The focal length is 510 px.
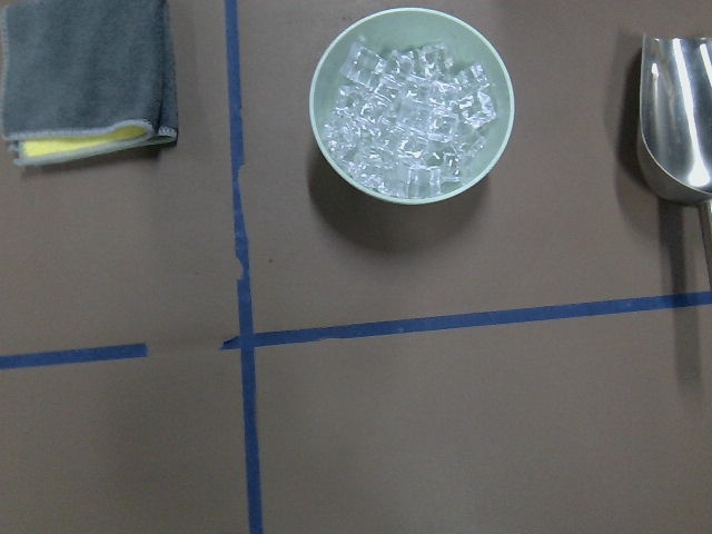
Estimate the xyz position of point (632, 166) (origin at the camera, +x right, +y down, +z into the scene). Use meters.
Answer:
(0.211, -0.076, 0.392)

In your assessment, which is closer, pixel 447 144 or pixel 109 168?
pixel 447 144

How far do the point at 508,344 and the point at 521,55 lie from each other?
22.4 cm

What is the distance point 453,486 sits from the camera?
0.364 meters

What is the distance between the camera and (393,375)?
371mm

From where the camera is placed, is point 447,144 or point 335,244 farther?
point 335,244

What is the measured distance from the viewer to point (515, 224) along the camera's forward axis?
385mm

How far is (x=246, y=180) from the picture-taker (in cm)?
38.5

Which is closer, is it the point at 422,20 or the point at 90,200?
the point at 422,20

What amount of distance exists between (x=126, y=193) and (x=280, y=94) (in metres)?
0.138

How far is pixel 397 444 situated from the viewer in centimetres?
36.6

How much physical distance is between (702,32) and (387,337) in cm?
34.8

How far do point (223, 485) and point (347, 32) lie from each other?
0.324 meters

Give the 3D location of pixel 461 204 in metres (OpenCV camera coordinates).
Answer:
(0.079, -0.046, 0.386)

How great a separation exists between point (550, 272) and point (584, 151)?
0.097 meters

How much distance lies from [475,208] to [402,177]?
0.070 meters

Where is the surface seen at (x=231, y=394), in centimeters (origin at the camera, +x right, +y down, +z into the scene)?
(-8.9, 9.3, 36.8)

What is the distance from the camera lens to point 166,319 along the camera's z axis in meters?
0.373

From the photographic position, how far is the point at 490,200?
38.7 cm

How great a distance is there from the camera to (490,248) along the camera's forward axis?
0.383 meters

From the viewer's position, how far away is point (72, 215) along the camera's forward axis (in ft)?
1.245
